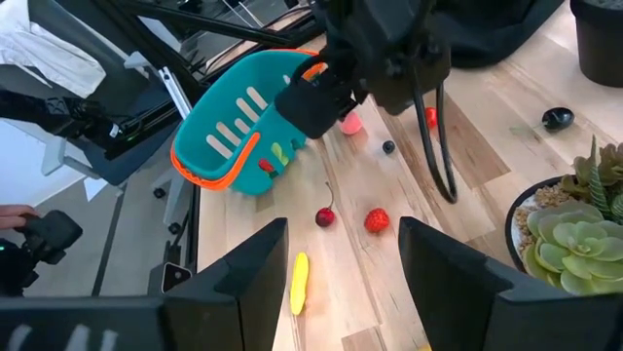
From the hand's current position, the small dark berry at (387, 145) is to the right.
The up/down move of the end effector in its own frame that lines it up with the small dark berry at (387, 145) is 2 inches down.
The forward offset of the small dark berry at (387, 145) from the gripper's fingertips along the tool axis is 12 inches.
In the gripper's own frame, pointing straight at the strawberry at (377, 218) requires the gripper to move down.
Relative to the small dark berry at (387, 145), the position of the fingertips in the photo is lower.
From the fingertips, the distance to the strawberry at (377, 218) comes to 9 inches.
